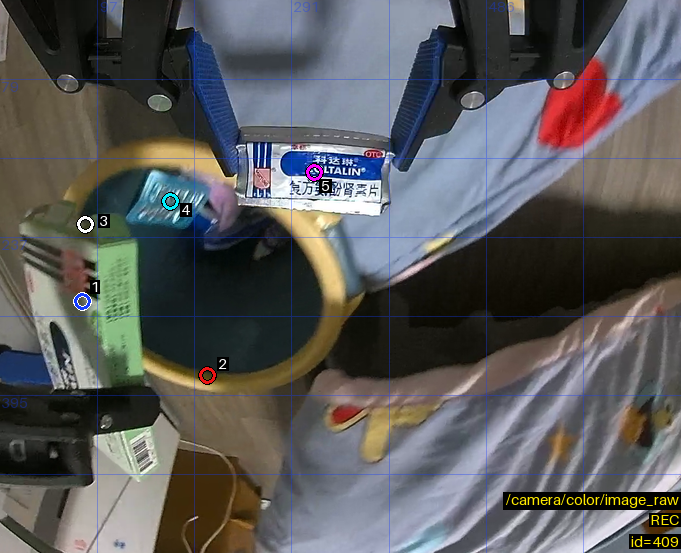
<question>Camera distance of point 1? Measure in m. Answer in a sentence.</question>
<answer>The camera is separated from point 1 by 0.095 meters.</answer>
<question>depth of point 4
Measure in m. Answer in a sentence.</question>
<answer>Seen from the camera, point 4 lies at a depth of 0.328 meters.</answer>
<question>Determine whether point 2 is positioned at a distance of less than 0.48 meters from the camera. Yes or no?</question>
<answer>yes</answer>
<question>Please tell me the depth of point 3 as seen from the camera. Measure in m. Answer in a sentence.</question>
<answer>Along the camera's viewing axis, point 3 is 0.094 meters out.</answer>
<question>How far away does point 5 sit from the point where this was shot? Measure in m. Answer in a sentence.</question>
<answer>Point 5 appears at a camera distance of 0.112 meters.</answer>
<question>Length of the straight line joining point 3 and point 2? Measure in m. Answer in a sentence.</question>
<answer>In the real scene, point 3 and point 2 are separated by 0.264 meters, point to point.</answer>
